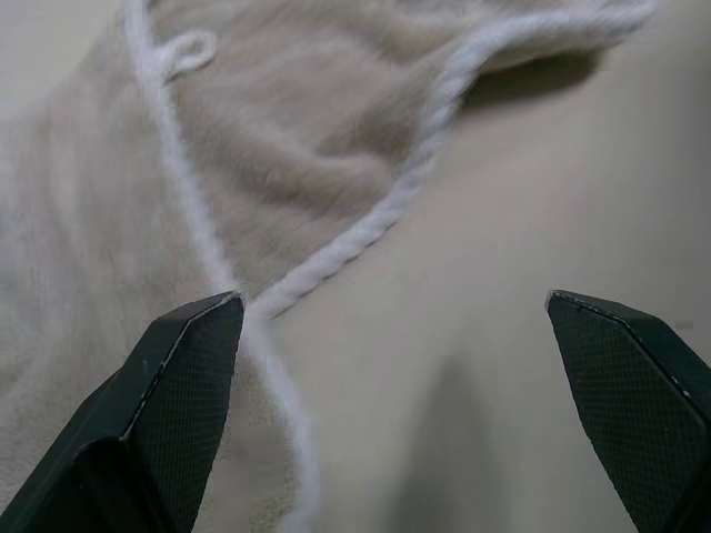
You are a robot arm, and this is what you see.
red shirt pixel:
no red shirt in this image
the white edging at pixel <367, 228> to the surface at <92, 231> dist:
107 mm
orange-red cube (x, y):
no orange-red cube in this image
